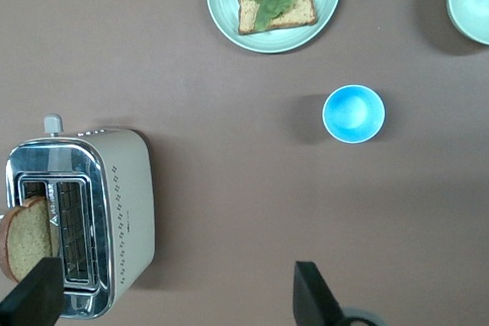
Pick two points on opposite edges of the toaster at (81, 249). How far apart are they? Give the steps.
Physical span ≈ 25.3 cm
Opposite edges: (77, 134), (84, 318)
Apparent span = sqrt((84 - 77)^2 + (318 - 134)^2) = 184 px
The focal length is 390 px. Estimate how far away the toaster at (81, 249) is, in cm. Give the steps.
Depth = focal length * physical span / apparent span = 390 * 25.3 / 184 = 53.6 cm
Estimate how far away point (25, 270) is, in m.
0.512
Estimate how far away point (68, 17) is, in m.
0.691
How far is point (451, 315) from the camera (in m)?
0.586
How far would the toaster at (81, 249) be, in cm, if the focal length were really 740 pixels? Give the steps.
Depth = focal length * physical span / apparent span = 740 * 25.3 / 184 = 101.8 cm
